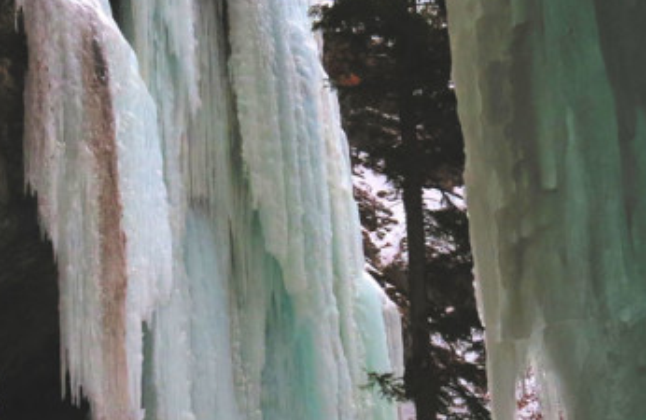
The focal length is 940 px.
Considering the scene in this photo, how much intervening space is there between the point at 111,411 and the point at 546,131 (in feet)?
15.4

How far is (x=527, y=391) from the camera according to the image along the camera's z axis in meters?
17.1

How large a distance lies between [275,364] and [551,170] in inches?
263

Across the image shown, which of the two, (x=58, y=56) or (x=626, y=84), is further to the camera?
(x=58, y=56)

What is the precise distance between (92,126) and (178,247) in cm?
193

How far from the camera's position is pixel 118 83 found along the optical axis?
24.5 ft

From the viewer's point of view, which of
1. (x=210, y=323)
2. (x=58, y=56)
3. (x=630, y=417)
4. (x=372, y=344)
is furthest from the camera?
(x=372, y=344)

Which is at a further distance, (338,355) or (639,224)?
(338,355)

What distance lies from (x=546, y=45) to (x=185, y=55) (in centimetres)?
616

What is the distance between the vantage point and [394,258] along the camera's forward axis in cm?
1773

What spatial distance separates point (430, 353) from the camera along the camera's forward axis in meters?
8.01

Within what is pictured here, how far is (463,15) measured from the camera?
13.0 ft

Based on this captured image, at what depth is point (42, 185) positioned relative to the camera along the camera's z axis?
6.85 m

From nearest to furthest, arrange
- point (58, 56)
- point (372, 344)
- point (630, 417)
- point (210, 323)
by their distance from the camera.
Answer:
point (630, 417), point (58, 56), point (210, 323), point (372, 344)

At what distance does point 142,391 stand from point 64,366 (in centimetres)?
172

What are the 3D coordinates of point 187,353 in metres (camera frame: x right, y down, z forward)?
(-1.25, 1.33, 8.59)

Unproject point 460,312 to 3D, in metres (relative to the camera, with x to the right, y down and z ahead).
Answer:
(1.11, 0.86, 8.03)

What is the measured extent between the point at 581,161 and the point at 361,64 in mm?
5939

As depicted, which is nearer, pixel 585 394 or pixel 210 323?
pixel 585 394

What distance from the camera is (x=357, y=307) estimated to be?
12192 mm

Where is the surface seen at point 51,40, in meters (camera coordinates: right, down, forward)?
(-2.02, -1.27, 6.95)

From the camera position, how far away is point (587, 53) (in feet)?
11.5

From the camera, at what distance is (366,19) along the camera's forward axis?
8.28 meters
